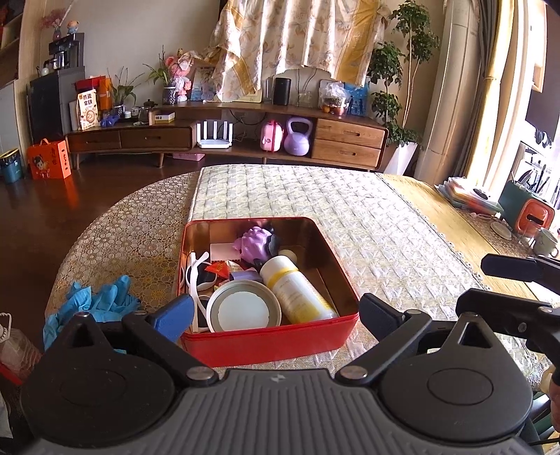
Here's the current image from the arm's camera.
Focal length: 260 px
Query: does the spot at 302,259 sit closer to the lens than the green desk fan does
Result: Green desk fan not found.
